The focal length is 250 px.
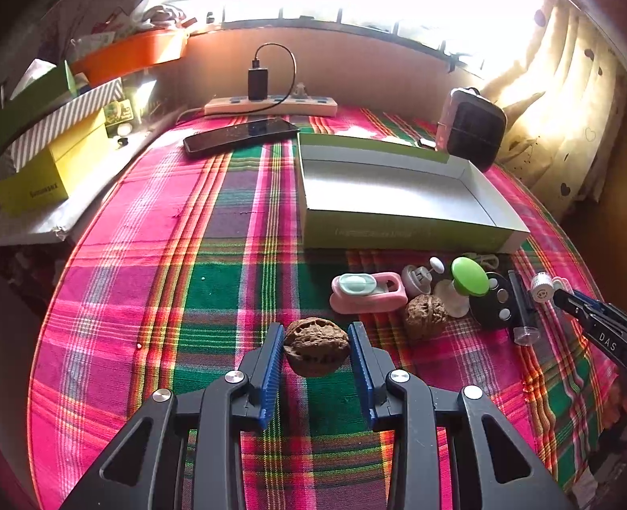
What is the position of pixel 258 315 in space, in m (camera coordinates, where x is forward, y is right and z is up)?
(0.144, -0.034, -0.036)

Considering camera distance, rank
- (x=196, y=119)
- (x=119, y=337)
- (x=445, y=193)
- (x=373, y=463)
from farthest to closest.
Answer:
(x=196, y=119)
(x=445, y=193)
(x=119, y=337)
(x=373, y=463)

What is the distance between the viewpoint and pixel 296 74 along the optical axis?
0.476m

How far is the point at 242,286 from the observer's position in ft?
0.513

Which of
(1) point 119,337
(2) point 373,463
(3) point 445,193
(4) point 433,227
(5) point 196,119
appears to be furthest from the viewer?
(5) point 196,119

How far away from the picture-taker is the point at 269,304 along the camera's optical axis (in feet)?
0.493

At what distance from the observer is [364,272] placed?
0.174 meters

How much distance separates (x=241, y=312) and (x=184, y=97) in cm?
62.2

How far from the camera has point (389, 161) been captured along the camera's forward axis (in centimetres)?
28.1

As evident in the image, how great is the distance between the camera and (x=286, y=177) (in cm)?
24.6

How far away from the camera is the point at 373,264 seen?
0.180 meters

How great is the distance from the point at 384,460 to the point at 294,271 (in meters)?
0.133

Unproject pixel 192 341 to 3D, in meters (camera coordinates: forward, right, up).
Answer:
(0.126, -0.072, -0.050)

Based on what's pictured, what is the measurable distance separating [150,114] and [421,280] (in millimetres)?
571

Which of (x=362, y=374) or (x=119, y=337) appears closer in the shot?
(x=362, y=374)

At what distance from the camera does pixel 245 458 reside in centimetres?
8.7

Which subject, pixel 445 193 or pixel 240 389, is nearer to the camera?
pixel 240 389

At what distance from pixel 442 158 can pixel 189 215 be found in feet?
1.003

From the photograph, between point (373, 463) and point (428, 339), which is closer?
point (373, 463)

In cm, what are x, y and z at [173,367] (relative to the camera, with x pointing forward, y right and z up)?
(11.4, -8.1, -6.3)

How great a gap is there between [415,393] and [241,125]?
381 millimetres

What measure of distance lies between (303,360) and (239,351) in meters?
0.048

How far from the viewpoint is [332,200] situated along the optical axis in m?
0.224
